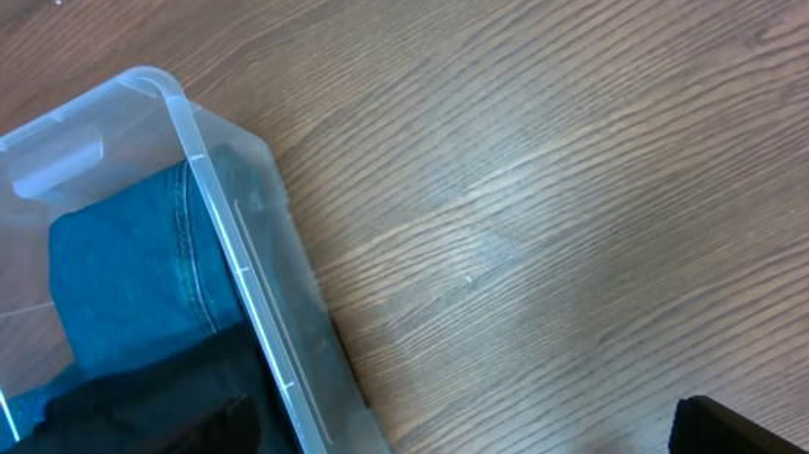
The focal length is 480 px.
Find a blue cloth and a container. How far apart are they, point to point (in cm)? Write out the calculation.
Blue cloth: at (141, 286), depth ≈ 38.2 cm
Container: at (132, 128), depth ≈ 36.3 cm
Difference across the image ≈ 12.4 cm
Depth difference = 38.2 − 36.3 = 1.9 cm
Straight-line distance = √(difference across the image² + depth difference²) = √(12.4² + 1.9²) = 12.5 cm
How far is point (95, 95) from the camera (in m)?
0.319
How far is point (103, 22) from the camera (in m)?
0.467
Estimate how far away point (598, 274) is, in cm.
40.6
